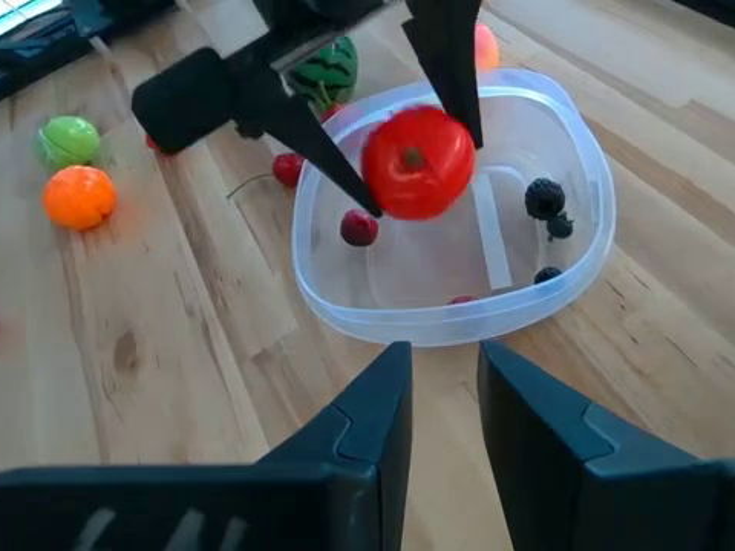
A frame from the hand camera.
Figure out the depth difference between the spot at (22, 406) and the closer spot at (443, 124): The spot at (22, 406) sits deeper in the scene than the spot at (443, 124), by 9.1 cm.
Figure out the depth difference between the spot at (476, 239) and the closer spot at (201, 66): The spot at (476, 239) sits deeper in the scene than the spot at (201, 66), by 8.0 cm.
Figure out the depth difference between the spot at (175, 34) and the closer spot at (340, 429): The spot at (175, 34) sits deeper in the scene than the spot at (340, 429), by 50.2 cm.
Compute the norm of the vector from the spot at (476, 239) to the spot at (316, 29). The direct distance between the spot at (476, 239) and the spot at (316, 29) works out to 15.1 cm.
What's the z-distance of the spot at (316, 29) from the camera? In camera coordinates, the spot at (316, 29) has a depth of 22.0 cm.
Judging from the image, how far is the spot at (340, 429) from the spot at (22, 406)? Measured in 3D, the distance from the spot at (340, 429) to the spot at (22, 406) is 35.9 cm.
